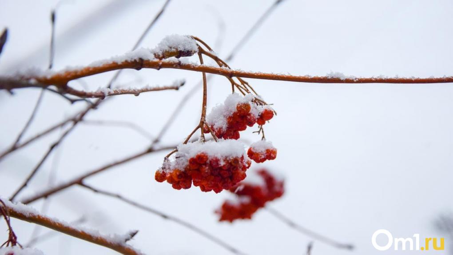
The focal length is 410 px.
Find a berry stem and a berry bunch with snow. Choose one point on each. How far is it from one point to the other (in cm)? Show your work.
Berry stem: pixel (204, 98), depth ≈ 32.5 cm
Berry bunch with snow: pixel (205, 165), depth ≈ 33.0 cm
Offset in the image plane ≈ 5.3 cm
Depth offset = 33.0 − 32.5 = 0.5 cm
Total distance = √(offset in the image plane² + depth offset²) = √(5.3² + 0.5²) = 5.3 cm
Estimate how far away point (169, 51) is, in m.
0.288
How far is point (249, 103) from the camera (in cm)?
33.9
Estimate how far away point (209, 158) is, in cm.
32.8
